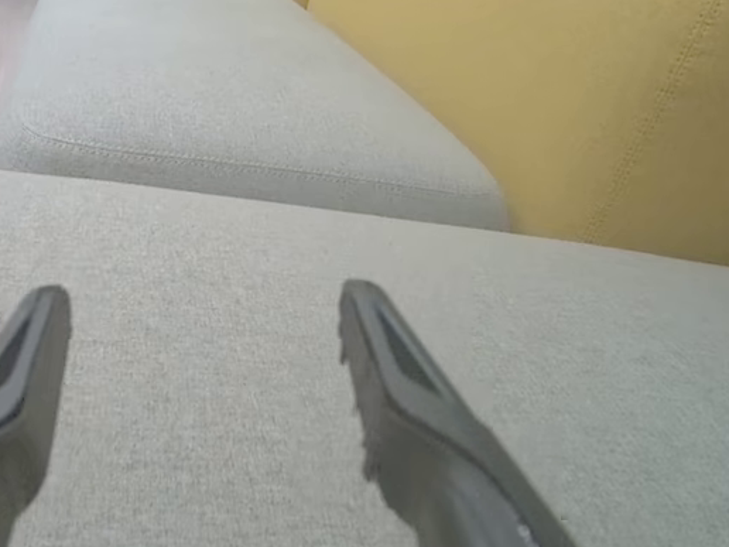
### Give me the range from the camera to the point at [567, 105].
About 80.1cm

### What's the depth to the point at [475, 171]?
About 82.7cm

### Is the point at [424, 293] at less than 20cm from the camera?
Nope

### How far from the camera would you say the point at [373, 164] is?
About 72.9cm

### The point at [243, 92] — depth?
About 74.3cm

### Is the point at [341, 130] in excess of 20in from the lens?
Yep

